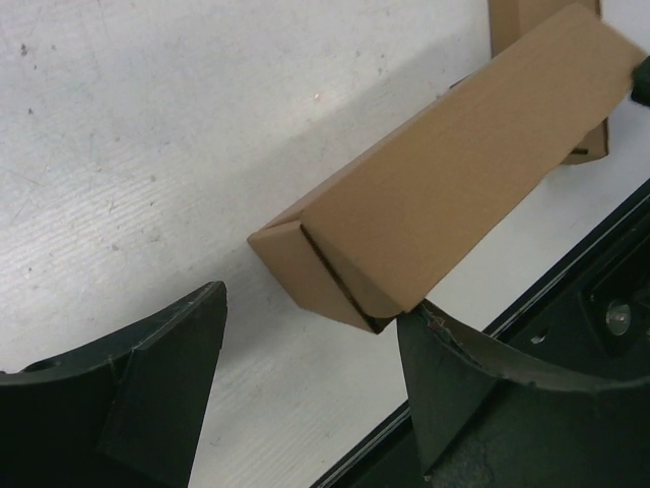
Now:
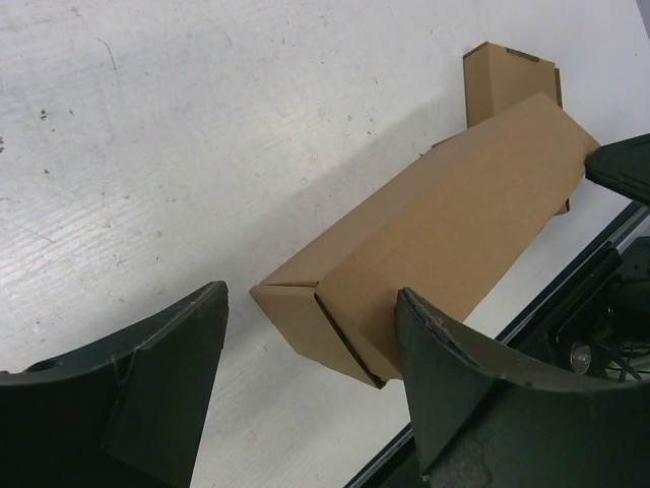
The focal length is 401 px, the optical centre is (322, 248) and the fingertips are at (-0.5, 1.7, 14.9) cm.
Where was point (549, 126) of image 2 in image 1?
[585, 37]
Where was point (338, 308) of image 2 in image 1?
[325, 238]
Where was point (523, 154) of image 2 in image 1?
[550, 71]
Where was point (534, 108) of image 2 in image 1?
[567, 19]
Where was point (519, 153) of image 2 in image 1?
[545, 70]
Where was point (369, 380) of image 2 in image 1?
[365, 325]
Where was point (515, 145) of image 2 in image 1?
[540, 62]
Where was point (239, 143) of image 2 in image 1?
[236, 82]
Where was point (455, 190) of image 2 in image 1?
[468, 113]
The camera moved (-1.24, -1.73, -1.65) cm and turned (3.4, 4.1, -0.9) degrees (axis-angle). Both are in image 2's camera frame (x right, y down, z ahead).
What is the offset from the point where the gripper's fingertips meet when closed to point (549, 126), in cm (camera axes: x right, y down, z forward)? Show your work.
Same point in image 1: (585, 37)
Lens distortion: small
Corrected for the turn = (585, 37) rotated by (-3.4, -4.1, 0.9) degrees = (542, 78)
Shift in y = 78 - 126 = -48 px
Pixels from centre = 78 - 248 = -170 px
Depth = (focal length · move down - pixels from centre · move ahead) / shift = (401 · (-1.73) - (-170) · (-1.65)) / (-48) = (-693.73 - 280.5) / (-48) = -974.23 / (-48) = 20.3 cm
Right of the camera ≈ 11.7 cm
Down from the camera ≈ -6.3 cm
Offset = (right, down, depth) - fingertips = (11.7, -6.3, 20.3) - (-0.5, 1.7, 14.9) = (12.2, -8.0, 5.4) cm
Between the fingers? no
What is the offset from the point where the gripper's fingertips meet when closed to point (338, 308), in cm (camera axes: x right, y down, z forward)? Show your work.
Same point in image 1: (325, 238)
Lens distortion: small
Corrected for the turn = (325, 238) rotated by (-3.4, -4.1, 0.9) degrees = (296, 262)
Shift in y = 262 - 308 = -46 px
Pixels from centre = 262 - 248 = 14 px
Depth = (focal length · move down - pixels from centre · move ahead) / shift = (401 · (-1.73) - 14 · (-1.65)) / (-46) = (-693.73 - (-23.1)) / (-46) = -670.63 / (-46) = 14.6 cm
Right of the camera = (x - centre x) · depth / focal length = (338 - 322) · 14.6 / 401 = 0.6 cm
Down from the camera = (y - centre y) · depth / focal length = (308 - 248) · 14.6 / 401 = 2.2 cm
Offset = (right, down, depth) - fingertips = (0.6, 2.2, 14.6) - (-0.5, 1.7, 14.9) = (1.1, 0.5, -0.3) cm
Between the fingers? yes
